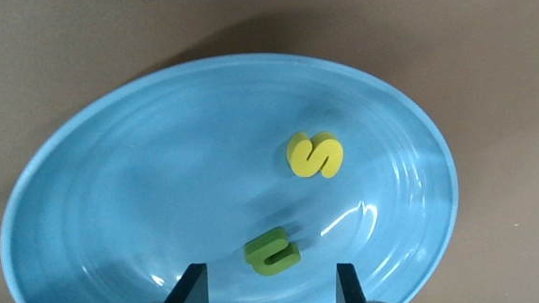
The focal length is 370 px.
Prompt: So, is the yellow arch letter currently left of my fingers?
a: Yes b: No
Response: b: No

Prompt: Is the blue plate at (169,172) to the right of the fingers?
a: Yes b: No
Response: b: No

